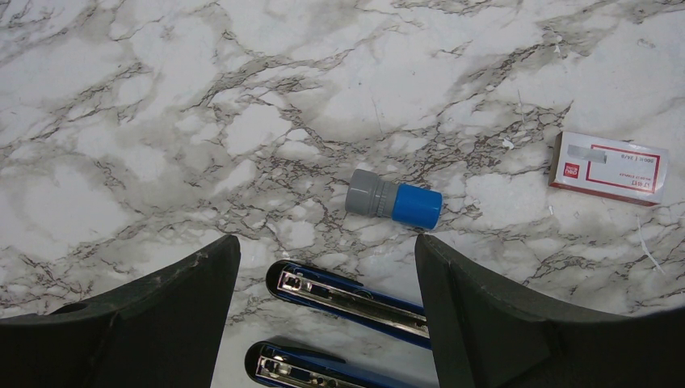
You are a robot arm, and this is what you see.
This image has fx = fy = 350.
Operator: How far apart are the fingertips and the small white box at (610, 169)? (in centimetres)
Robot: 21.4 centimeters
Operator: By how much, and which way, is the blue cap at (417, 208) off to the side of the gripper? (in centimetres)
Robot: right: 5.6 centimeters
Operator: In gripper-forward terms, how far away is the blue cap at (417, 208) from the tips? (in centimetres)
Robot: 6.6 centimeters
